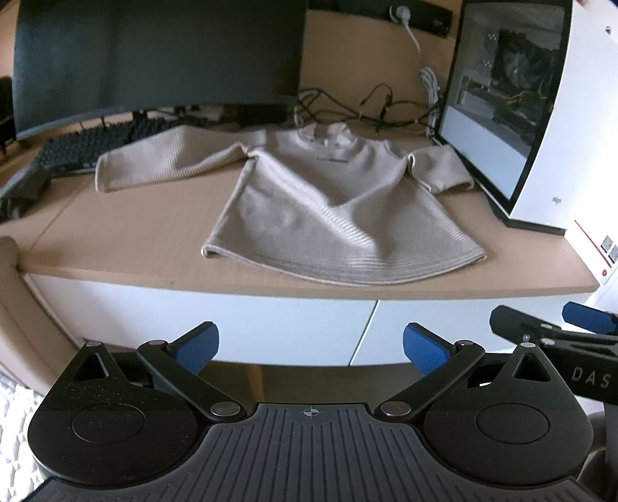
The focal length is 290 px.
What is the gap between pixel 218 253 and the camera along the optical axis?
0.971ft

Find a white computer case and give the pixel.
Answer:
[541,116]

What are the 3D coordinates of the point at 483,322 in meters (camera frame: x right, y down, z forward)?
(0.242, 0.094, 0.346)

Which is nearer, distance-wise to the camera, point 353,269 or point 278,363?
point 353,269

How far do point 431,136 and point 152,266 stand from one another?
74.0cm

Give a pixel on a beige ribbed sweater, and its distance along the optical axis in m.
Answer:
(328, 205), 0.341 m

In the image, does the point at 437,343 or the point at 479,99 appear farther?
the point at 479,99

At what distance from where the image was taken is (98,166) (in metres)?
0.369

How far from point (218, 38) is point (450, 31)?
0.568m

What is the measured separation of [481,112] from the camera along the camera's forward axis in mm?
456

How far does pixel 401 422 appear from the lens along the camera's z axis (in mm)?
56

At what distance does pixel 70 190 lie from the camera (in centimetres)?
37.5

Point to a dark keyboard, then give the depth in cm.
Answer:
(101, 145), 42.5 cm

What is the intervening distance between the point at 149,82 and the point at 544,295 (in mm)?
772

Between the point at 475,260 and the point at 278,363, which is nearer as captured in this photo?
the point at 475,260

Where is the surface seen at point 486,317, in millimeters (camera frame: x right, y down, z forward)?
(242, 85, 338)

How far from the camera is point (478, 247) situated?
32.9cm

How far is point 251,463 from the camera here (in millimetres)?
43

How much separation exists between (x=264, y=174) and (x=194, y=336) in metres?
0.350

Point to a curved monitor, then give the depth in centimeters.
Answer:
(155,58), 39.1 centimeters

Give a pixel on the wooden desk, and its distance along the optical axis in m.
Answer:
(116, 239), 0.300 m

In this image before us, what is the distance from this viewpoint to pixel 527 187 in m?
0.359
